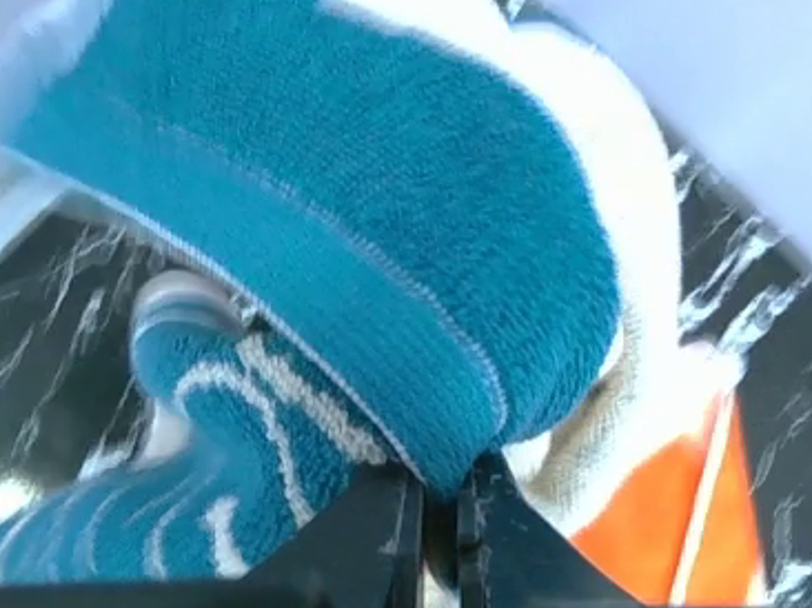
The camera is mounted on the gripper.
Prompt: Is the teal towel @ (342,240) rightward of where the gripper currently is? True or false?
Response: false

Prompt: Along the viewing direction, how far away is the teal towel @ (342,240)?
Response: 0.112m

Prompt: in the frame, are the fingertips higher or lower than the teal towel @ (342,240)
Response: lower

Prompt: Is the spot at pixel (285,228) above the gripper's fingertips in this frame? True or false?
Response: true

